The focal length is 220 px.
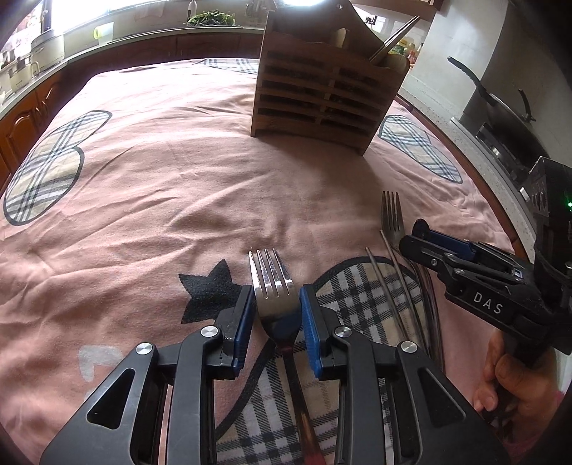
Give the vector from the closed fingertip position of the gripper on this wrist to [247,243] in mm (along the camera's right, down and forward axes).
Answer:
(-18, -29, 14)

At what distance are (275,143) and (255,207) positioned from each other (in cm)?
9.4

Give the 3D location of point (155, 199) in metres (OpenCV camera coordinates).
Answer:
(-0.089, -0.027, 0.146)

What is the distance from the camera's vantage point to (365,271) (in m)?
0.150

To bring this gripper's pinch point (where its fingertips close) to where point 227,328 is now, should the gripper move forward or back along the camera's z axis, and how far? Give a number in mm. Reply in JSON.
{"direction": "back", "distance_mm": 50}

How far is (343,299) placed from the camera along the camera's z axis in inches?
5.33

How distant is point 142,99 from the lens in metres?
0.238

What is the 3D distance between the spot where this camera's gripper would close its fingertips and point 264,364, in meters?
0.044

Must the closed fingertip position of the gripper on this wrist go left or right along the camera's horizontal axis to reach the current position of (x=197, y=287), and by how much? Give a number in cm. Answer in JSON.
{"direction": "left", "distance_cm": 4.5}

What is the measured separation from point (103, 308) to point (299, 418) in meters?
0.129

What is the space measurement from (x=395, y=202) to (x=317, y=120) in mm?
117

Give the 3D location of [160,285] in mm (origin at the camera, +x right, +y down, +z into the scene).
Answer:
(-67, 30, 114)

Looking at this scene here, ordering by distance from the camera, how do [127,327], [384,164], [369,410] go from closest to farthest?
[369,410]
[127,327]
[384,164]

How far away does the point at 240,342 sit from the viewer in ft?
0.246

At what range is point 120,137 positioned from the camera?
0.181 metres

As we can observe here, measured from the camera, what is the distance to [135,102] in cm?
23.1

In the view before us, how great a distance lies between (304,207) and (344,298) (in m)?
0.077

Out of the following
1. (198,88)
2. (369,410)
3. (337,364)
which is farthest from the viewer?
(198,88)

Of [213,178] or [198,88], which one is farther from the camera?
[198,88]

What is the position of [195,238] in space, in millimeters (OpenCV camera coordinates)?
(-52, 2, 137)

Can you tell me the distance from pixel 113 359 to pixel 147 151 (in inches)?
6.98

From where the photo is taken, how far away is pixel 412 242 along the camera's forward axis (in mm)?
151

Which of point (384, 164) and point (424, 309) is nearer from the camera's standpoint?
point (424, 309)

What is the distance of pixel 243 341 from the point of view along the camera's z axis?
79 millimetres

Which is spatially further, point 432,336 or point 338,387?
point 432,336

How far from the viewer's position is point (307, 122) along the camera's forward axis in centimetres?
21.3

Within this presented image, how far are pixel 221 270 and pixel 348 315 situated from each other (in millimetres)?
85
